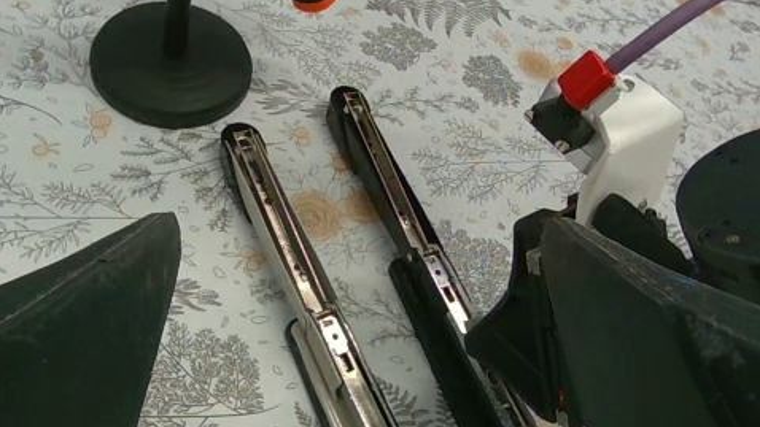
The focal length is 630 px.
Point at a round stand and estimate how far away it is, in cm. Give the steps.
Position in the image: (186, 92)
Opposite edges: (91, 65), (250, 65)
Apparent size = 250 - 91 = 159 px
Physical size: about 11.0 cm
Depth = focal length * physical size / apparent size = 630 * 11.0 / 159 = 43.6 cm
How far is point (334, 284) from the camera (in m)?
0.40
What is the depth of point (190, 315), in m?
0.36
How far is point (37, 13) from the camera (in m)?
0.46
